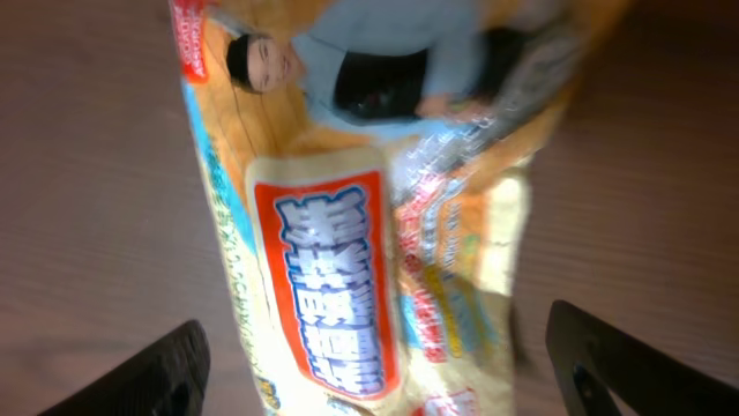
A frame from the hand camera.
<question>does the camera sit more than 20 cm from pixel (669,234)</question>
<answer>no</answer>
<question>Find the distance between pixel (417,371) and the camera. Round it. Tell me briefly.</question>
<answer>The distance from the camera to pixel (417,371) is 14 cm.</answer>
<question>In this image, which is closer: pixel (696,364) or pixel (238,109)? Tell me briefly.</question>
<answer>Comparing how far pixel (696,364) and pixel (238,109) are from the camera, the nearer is pixel (238,109).</answer>
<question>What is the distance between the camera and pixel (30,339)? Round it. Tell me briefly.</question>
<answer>From where the picture was taken, pixel (30,339) is about 22 cm away.</answer>
